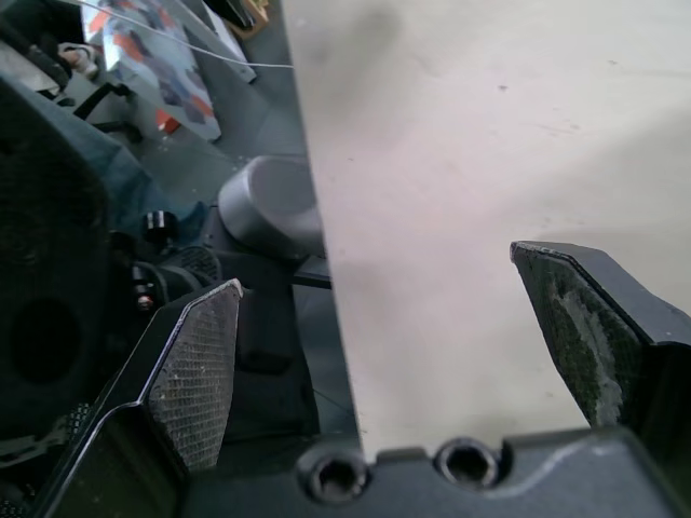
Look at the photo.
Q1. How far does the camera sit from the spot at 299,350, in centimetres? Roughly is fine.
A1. 33 centimetres

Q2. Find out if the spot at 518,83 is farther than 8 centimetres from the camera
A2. yes

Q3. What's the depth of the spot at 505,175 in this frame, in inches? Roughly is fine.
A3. 5 inches

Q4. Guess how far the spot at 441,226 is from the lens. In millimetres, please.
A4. 141 millimetres

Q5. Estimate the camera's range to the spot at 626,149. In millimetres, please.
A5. 123 millimetres

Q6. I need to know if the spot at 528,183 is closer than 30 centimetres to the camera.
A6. yes

